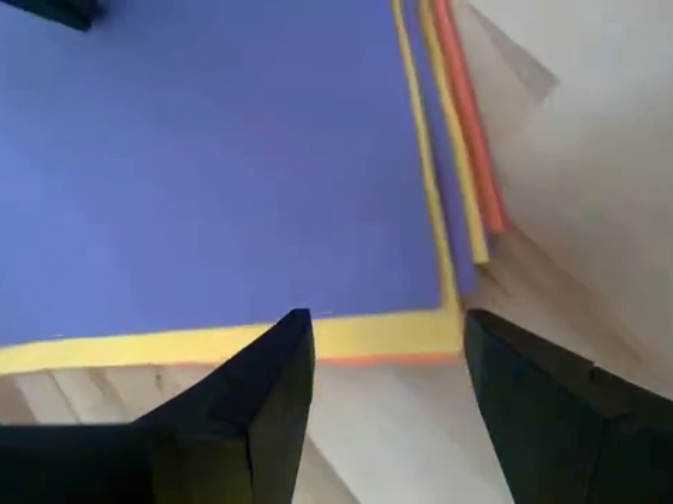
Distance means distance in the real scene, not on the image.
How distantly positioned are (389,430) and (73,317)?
0.173 metres

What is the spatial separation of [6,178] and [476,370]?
25.6cm

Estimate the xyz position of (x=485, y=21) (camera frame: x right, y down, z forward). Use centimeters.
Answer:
(3.7, -5.7, 11.1)

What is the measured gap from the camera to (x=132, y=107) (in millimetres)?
183

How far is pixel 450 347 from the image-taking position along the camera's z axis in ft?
0.426

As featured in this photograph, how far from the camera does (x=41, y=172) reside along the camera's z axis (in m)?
0.224

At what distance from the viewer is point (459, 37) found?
0.115m

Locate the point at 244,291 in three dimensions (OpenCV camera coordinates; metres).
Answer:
(-0.033, 0.015, 0.168)

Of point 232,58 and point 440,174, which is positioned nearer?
point 440,174

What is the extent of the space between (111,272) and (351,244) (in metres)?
0.126

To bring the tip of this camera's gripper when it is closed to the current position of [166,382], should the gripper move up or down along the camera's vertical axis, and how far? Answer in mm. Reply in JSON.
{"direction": "down", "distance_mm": 39}

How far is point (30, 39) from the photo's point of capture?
212 millimetres

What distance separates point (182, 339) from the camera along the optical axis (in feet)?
0.625

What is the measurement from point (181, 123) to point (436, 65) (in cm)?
9.8

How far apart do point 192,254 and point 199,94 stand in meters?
0.059

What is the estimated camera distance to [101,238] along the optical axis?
208 millimetres

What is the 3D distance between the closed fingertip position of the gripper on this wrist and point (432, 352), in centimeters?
3.0

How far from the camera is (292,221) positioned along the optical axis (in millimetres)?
151

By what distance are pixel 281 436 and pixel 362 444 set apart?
0.088 meters

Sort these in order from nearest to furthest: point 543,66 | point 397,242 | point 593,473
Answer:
point 593,473
point 543,66
point 397,242

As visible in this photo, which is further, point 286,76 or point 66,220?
point 66,220

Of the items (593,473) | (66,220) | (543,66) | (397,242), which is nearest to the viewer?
(593,473)

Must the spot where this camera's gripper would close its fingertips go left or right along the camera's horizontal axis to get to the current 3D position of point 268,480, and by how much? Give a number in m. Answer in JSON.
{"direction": "left", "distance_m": 0.024}

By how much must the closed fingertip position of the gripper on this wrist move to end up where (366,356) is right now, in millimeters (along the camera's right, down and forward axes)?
(-5, 14, 37)

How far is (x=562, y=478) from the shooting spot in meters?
0.066

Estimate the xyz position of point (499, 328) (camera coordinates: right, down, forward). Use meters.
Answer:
(0.033, 0.016, 0.092)

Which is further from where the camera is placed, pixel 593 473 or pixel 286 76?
pixel 286 76
